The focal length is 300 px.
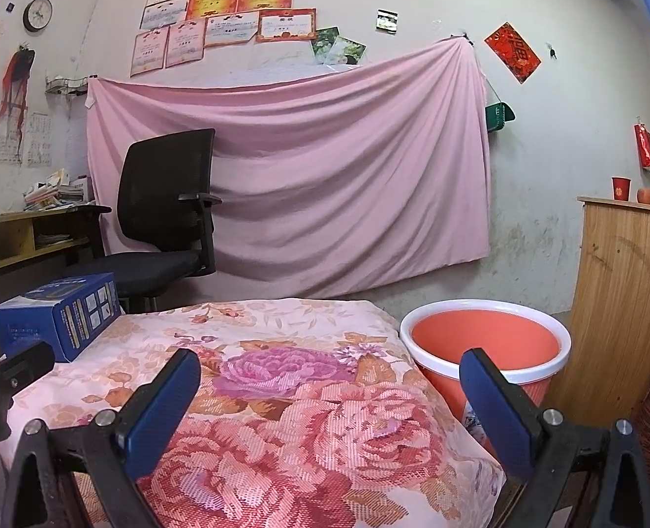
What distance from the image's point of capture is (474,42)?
1.126 metres

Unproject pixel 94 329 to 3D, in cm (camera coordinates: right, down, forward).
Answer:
(-32.3, 9.0, 32.4)

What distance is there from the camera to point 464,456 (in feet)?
0.563

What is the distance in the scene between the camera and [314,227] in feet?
4.002

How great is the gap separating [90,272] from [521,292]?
194.7 centimetres

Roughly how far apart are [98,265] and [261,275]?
2.139ft

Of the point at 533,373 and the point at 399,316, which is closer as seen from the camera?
the point at 533,373

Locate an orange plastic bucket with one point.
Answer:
(484, 341)

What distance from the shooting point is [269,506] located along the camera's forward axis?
0.114 m

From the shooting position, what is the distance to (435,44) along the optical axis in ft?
3.628

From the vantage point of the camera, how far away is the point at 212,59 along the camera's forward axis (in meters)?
1.074

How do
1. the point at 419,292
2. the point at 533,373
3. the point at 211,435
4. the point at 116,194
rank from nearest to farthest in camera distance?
the point at 211,435 < the point at 533,373 < the point at 116,194 < the point at 419,292

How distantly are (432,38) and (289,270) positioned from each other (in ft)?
4.381

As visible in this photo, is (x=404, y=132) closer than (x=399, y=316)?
Yes

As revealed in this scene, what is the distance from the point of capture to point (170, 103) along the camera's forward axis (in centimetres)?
103.9

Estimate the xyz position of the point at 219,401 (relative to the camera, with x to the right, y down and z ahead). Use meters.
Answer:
(-0.086, 0.111, 0.215)

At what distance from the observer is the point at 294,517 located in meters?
0.108

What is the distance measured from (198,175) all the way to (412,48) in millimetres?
1131
